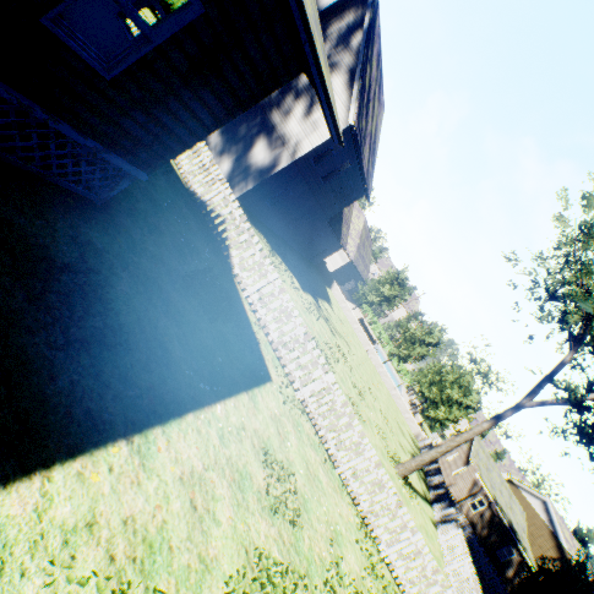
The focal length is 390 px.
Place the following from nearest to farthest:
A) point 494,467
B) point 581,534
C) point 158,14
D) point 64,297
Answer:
point 64,297 < point 158,14 < point 494,467 < point 581,534

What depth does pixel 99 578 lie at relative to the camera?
3.85 meters

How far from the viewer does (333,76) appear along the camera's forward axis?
19.4 m

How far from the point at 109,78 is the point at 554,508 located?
5671 cm

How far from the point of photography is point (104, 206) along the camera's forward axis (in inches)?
307

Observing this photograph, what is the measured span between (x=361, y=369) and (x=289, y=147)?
54.9ft

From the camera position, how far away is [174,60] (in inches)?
220

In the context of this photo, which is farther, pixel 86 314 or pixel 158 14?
pixel 158 14

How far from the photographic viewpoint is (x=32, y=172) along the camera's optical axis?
6306mm

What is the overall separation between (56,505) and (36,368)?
1.46 m

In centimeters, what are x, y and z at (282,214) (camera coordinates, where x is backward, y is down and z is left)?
(-2470, -515, 86)

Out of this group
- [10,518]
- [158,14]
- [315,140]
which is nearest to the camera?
[10,518]

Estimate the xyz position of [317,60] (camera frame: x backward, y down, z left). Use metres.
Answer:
(-4.98, -3.03, -0.28)

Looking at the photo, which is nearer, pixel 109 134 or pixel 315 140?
pixel 109 134

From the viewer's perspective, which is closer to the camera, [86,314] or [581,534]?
[86,314]

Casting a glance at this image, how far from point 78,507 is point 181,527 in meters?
1.50

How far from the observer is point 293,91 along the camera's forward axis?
19.9 m

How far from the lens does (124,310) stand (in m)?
6.51

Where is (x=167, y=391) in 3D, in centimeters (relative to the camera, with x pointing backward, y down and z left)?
(-635, 149, 203)

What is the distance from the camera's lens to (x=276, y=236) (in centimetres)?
2603

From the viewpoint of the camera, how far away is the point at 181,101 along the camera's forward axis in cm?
630

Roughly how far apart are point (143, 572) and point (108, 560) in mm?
475

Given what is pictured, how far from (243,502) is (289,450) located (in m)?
2.89
